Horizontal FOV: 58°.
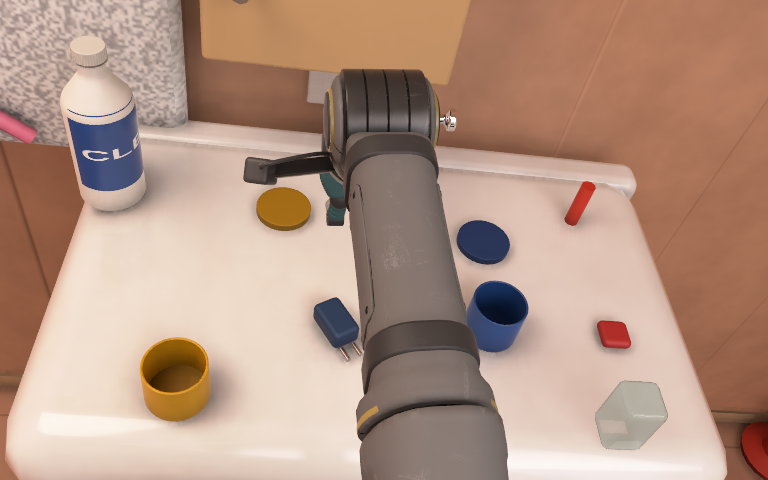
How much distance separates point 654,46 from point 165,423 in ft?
2.757

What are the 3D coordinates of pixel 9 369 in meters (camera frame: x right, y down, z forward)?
(-0.872, 0.301, 1.629)

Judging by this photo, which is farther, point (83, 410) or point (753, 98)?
point (753, 98)

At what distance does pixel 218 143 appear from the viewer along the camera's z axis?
3.309 feet

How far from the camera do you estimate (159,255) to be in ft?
2.798

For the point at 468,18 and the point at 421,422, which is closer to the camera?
the point at 421,422

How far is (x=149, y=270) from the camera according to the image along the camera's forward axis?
0.836m

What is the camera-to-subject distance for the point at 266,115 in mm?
1101

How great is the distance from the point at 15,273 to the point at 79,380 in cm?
76.2

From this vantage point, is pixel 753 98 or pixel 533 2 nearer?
pixel 533 2

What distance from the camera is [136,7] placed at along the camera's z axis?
0.864 metres

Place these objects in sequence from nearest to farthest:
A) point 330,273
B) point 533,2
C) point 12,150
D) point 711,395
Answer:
point 330,273 → point 533,2 → point 12,150 → point 711,395

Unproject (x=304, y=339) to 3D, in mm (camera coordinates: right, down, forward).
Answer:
(-92, 115, 806)

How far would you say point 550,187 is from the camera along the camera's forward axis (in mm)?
1052

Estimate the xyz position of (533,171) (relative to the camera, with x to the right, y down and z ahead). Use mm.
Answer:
(230, -105, 1074)

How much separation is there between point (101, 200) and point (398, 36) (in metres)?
0.416

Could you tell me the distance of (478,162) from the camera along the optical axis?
1065 mm

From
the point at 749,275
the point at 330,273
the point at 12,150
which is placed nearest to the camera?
the point at 330,273

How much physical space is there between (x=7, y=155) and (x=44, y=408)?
60.2 cm

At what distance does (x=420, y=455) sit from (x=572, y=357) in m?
0.603

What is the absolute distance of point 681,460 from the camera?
30.96 inches

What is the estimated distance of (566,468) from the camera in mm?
767

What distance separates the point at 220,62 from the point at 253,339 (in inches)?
17.65
